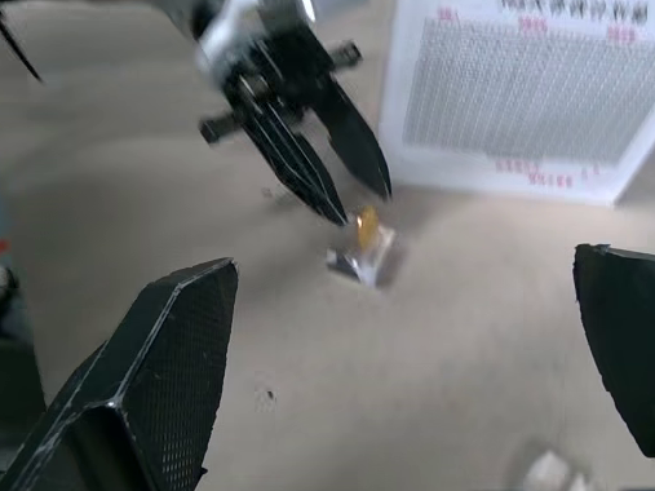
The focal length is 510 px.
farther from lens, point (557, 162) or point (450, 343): point (557, 162)
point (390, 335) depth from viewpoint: 10.6 in
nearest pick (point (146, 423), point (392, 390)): point (146, 423)
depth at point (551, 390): 10.1 in
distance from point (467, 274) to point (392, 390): 3.5 in
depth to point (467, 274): 11.8 in
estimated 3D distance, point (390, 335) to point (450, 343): 1.3 in
